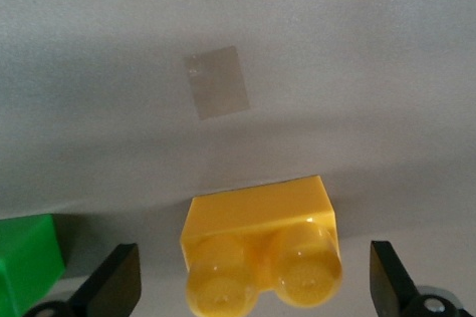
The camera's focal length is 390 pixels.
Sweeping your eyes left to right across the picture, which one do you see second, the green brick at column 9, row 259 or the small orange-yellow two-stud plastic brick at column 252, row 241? The small orange-yellow two-stud plastic brick
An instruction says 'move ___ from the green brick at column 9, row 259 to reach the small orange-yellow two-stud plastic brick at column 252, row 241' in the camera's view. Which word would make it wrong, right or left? Left
